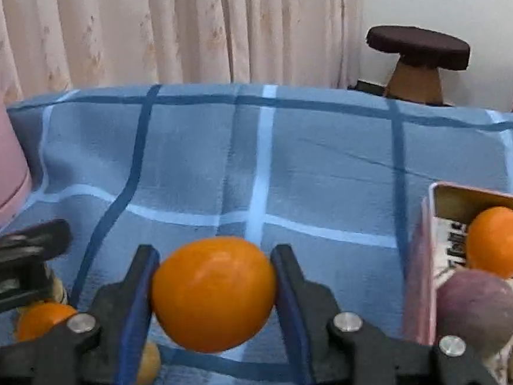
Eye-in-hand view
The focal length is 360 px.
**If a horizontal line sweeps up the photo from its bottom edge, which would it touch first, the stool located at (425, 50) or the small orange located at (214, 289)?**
The small orange.

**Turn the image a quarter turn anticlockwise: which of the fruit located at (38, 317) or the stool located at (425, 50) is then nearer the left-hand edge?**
The stool.

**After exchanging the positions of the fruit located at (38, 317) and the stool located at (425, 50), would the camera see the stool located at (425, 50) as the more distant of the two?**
No.

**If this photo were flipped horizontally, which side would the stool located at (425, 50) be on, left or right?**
Left.

